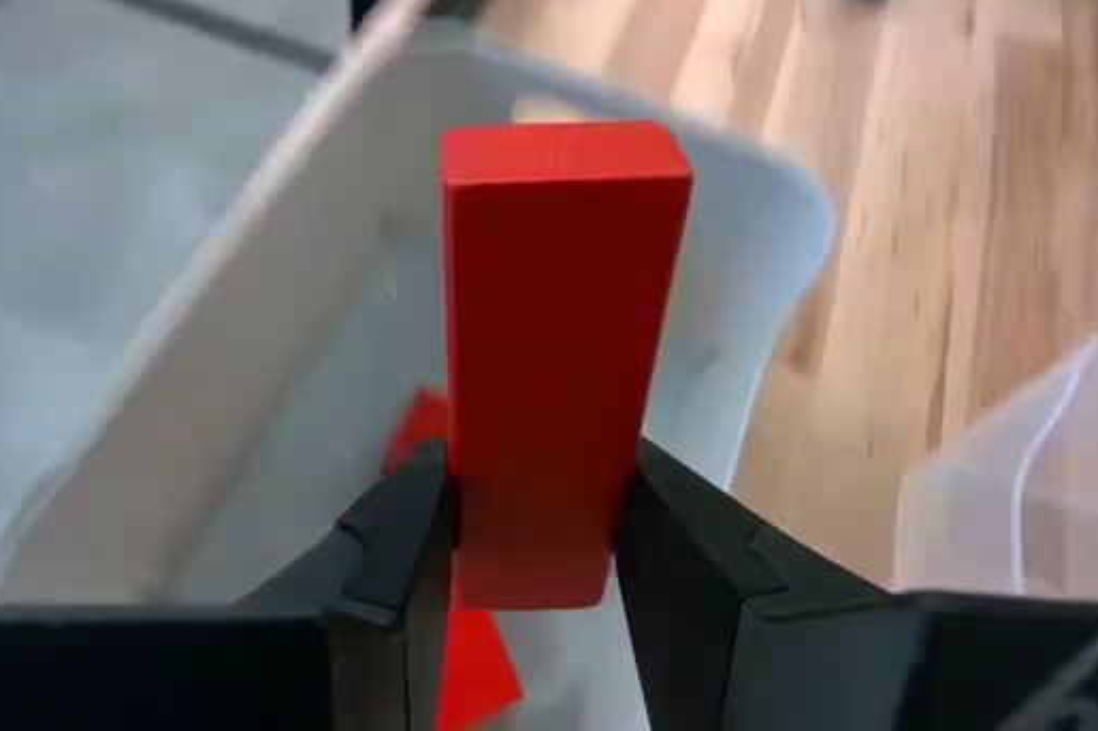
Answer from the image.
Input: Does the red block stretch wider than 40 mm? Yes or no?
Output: no
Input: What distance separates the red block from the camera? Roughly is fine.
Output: 81 mm
